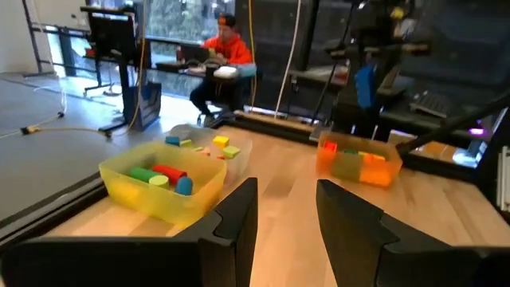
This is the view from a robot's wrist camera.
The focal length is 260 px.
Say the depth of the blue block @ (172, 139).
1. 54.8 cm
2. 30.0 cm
1.
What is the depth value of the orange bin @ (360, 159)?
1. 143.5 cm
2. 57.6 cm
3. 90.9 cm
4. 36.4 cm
2.
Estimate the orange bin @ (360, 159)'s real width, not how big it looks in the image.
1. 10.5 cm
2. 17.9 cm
2.
